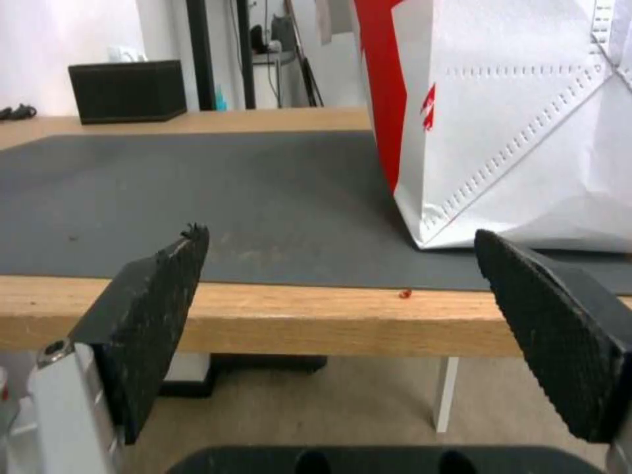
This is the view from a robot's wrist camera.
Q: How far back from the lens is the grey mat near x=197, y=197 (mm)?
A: Approx. 368 millimeters.
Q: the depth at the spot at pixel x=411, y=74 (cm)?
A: Approx. 21.8 centimeters.
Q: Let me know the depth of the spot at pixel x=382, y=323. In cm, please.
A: Approx. 21.3 centimeters.
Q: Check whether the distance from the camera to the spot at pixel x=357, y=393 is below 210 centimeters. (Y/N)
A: Y.
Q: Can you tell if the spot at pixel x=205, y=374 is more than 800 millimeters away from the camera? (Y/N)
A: Y.
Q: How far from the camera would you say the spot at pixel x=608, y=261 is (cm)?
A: Approx. 23.1 centimeters.
